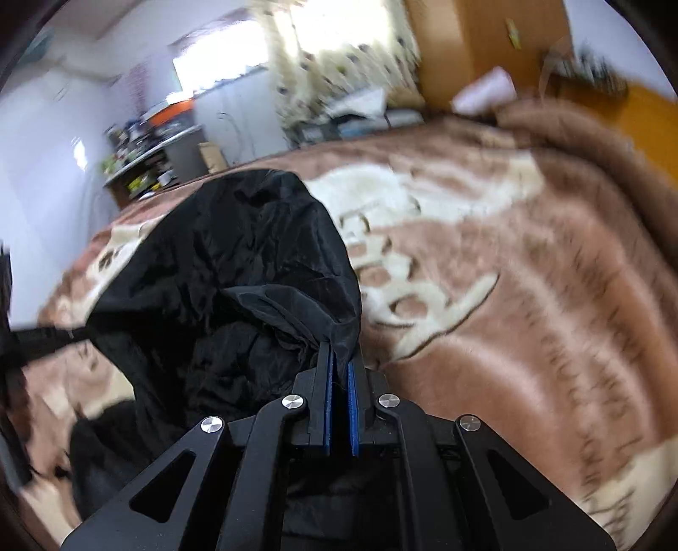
If I'm looking through this camera, how far away is pixel 523,408? Answer in a sentence.
Looking through the camera, pixel 523,408 is about 17.4 cm away.
If I'm looking through this camera, how far away is pixel 295,163? Answer in a sentence.
Looking through the camera, pixel 295,163 is about 74.3 cm away.
If I'm looking through this camera, how far away is pixel 365,262? Answer in a sentence.
Looking through the camera, pixel 365,262 is about 37.5 cm away.
If I'm looking through this camera, how far away is pixel 482,237? Answer in a sentence.
Looking through the camera, pixel 482,237 is about 35.4 cm away.
If I'm looking through this camera, how far away is pixel 371,188? Answer in a sentence.
Looking through the camera, pixel 371,188 is about 52.4 cm away.
If I'm looking through this camera, how far away is pixel 421,109? Answer in a sentence.
Looking through the camera, pixel 421,109 is about 110.6 cm away.
Measure the straight-line distance from pixel 482,237 to pixel 517,390. Answer in a sentence.
The actual distance between pixel 482,237 and pixel 517,390 is close to 24.4 cm.
how far away is pixel 295,163 from pixel 371,188
Answer in a sentence.
The vector from pixel 371,188 to pixel 295,163 has a length of 34.5 cm.
